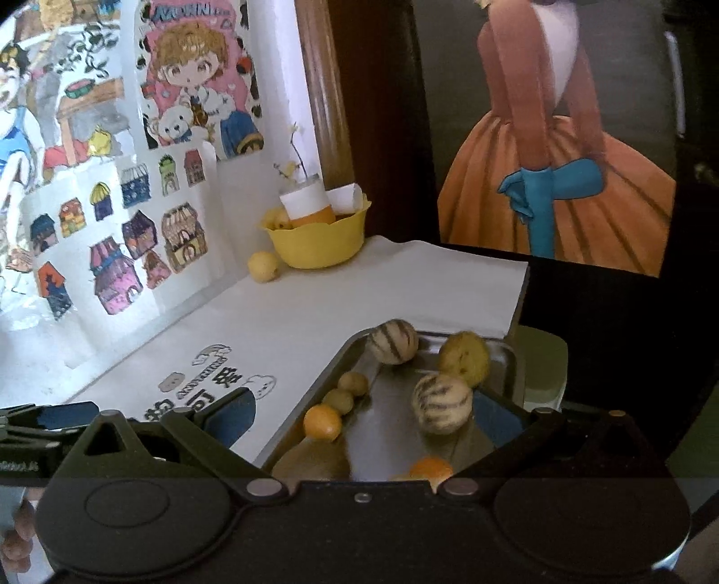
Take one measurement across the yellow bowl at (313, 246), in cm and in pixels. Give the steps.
Real size ≈ 16.1 cm
Edges: (277, 253), (364, 227)
Size in pixels = √((364 - 277)² + (253 - 227)²) = 91 px
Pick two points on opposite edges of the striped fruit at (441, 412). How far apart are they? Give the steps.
Real size ≈ 5.0 cm
Edges: (441, 373), (441, 434)
Size in pixels = 434 - 373 = 61 px
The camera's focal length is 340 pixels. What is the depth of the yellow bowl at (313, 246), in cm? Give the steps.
Depth = focal length × real size / size in pixels = 340 × 16.1 / 91 = 60.2 cm
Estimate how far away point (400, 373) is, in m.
0.351
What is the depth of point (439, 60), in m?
0.595
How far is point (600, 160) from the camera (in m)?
0.533
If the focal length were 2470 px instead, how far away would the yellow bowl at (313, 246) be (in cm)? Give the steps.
Depth = focal length × real size / size in pixels = 2470 × 16.1 / 91 = 437.0 cm
